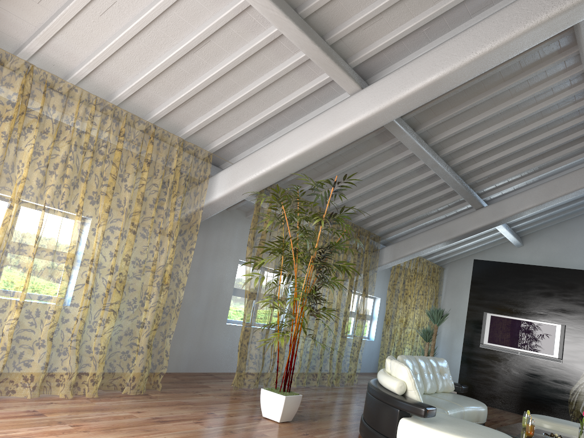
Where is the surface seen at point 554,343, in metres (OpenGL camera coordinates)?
(4.45, -2.12, -8.59)

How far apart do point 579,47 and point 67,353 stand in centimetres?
870

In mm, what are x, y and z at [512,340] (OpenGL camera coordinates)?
(3919, -2159, -8969)

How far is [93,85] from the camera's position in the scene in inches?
177

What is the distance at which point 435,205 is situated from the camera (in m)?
8.50

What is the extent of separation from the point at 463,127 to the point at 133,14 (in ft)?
13.6

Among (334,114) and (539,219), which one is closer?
(334,114)

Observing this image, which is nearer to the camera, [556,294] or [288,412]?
[288,412]

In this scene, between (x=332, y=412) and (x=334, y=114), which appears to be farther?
(x=332, y=412)

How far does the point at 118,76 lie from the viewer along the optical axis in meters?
4.45

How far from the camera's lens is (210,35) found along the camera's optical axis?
13.9 ft

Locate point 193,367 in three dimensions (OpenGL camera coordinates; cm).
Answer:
(-131, -197, -670)

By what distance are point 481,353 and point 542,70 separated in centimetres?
559

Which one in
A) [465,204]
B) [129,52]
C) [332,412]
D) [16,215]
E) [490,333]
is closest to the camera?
[129,52]

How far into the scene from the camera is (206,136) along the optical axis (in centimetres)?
550

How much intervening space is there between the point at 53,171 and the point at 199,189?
294 cm

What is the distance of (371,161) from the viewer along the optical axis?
6.73 m

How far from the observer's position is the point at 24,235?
9266 mm

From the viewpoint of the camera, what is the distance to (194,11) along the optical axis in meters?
3.97

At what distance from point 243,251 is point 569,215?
7129 mm

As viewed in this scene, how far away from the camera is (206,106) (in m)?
5.04

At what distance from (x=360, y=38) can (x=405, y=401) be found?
10.5 ft

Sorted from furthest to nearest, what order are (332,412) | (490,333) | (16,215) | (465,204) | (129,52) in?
(16,215) → (490,333) → (465,204) → (332,412) → (129,52)
